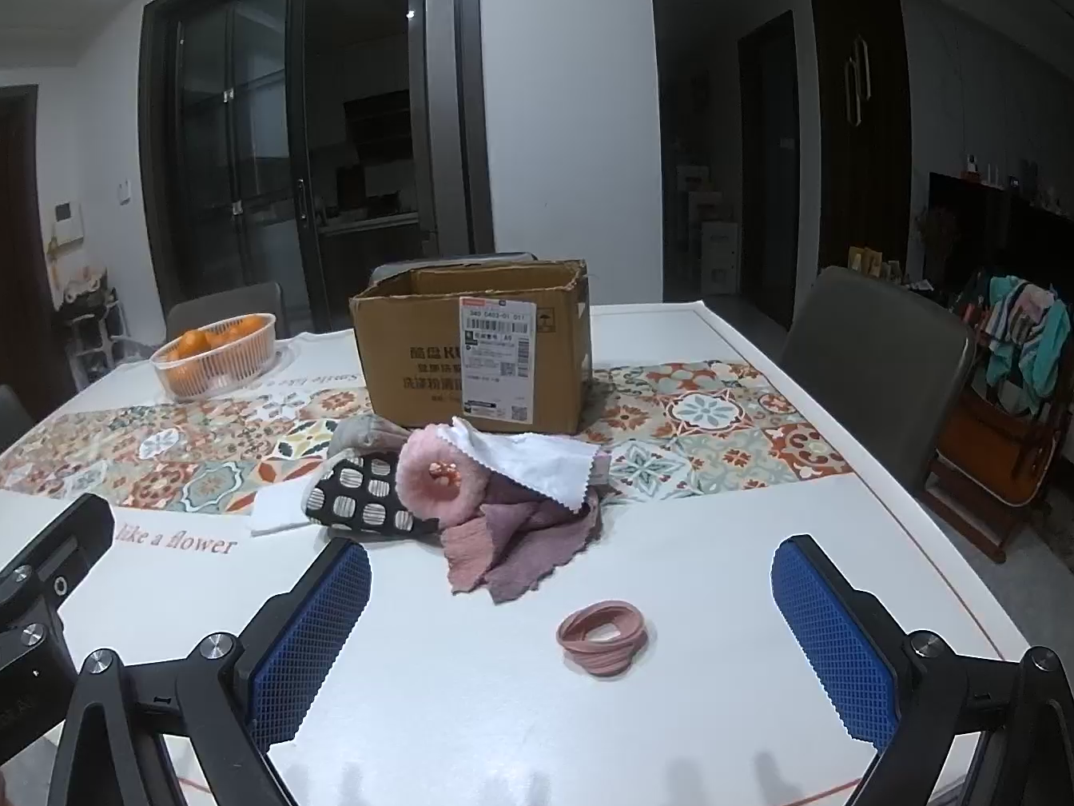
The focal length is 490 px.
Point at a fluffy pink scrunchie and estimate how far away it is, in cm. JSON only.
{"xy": [440, 481], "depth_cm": 36.1}
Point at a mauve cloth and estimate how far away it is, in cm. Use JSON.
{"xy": [520, 536], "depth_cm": 35.9}
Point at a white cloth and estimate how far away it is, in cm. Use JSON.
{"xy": [546, 464], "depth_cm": 37.4}
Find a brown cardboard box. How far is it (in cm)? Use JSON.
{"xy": [431, 369], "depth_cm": 48.7}
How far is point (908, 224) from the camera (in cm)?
233.4
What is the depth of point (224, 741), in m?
0.041
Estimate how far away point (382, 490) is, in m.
0.366
